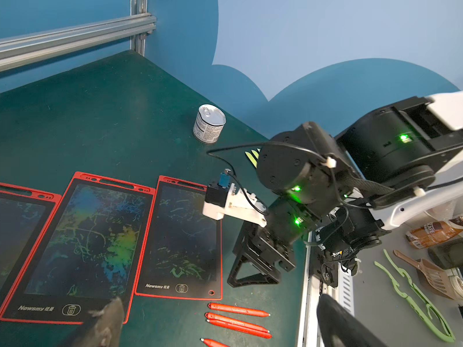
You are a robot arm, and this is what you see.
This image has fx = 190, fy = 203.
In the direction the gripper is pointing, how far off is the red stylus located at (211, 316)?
13.1 centimetres

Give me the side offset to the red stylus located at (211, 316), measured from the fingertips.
left by 1.5 centimetres

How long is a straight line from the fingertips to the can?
44.5 centimetres

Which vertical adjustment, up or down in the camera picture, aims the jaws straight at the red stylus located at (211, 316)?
down

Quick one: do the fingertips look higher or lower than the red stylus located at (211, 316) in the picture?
higher

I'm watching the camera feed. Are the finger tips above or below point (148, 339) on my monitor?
above

